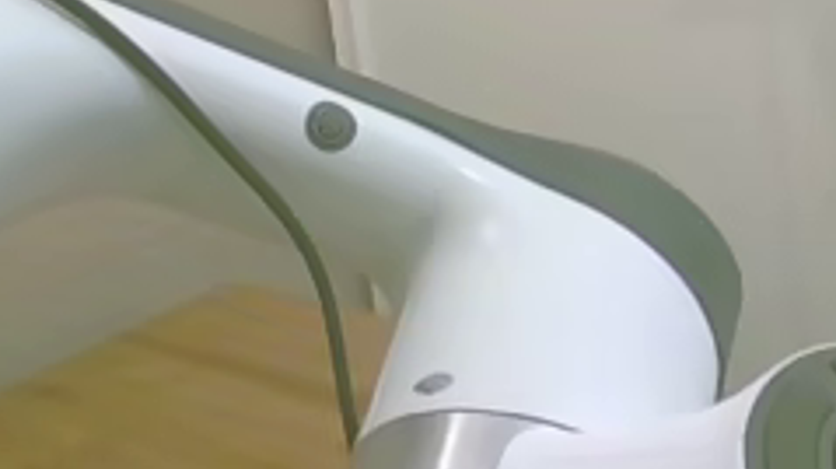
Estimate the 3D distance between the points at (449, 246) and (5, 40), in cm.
13.5
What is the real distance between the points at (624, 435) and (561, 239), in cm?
7.4
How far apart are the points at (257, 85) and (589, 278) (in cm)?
10.4
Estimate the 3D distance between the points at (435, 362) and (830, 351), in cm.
10.3
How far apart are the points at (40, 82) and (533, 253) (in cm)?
13.8
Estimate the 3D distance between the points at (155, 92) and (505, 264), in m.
0.10
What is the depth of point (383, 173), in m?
0.38
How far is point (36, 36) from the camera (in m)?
0.34
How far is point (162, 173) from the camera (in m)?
0.38
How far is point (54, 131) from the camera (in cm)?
34.3
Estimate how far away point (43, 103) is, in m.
0.34
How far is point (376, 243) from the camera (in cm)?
40.3
